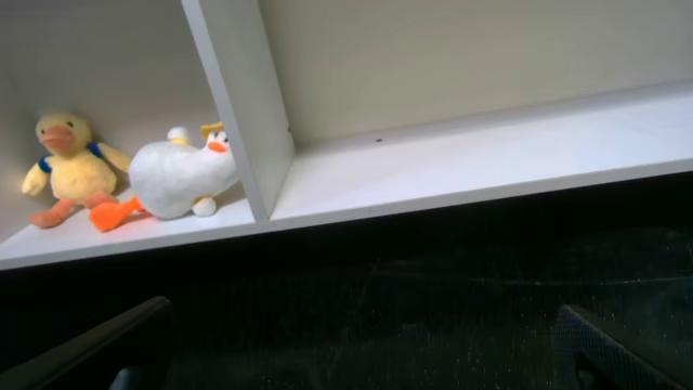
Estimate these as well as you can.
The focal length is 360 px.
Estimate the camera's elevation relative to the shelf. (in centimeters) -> The camera is at 15.6 cm.
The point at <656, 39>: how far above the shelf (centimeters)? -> Its height is 5.4 cm.
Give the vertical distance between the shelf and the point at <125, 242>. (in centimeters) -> It's 0.0 cm up.
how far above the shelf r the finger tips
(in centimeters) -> The tips are 8.1 cm up.
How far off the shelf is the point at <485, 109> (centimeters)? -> Its height is 0.0 cm.
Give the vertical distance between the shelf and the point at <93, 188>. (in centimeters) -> Its height is 2.2 cm.
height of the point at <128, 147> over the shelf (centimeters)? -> Its height is 4.7 cm.
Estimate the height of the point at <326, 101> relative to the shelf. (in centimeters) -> It's 5.2 cm up.
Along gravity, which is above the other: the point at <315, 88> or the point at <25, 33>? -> It's the point at <25, 33>.
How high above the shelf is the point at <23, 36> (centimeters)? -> Its height is 19.1 cm.
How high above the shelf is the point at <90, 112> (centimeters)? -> Its height is 9.8 cm.
